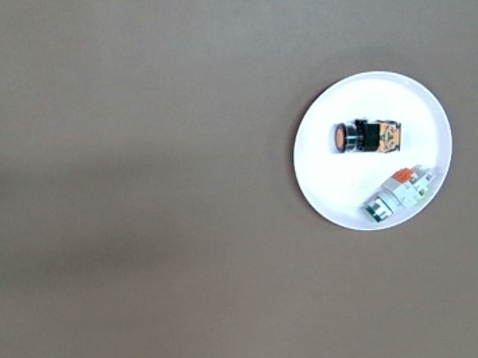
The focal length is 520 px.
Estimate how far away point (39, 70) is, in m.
0.584
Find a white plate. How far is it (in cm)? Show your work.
Position in the image: (338, 182)
Edge pixels: (294, 150), (451, 150)
Size in the image = 451 - 294 = 157 px
True size ≈ 18.5 cm
Distance = focal length * true size / size in the image = 520 * 18.5 / 157 = 61.3 cm
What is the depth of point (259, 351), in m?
0.672
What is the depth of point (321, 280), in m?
0.653
